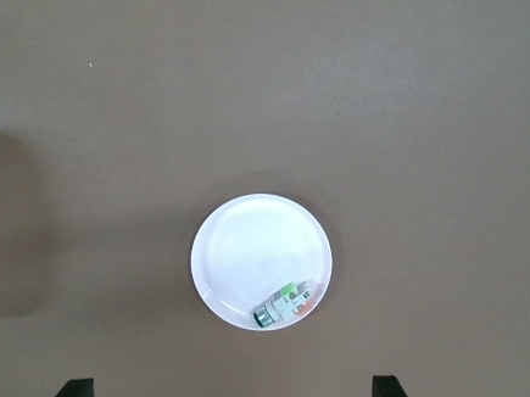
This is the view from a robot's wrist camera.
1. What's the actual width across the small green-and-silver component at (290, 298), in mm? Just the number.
40
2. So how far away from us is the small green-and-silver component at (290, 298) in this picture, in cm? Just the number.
60.9
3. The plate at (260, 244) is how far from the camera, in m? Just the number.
0.626
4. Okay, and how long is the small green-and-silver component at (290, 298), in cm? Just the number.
8.8
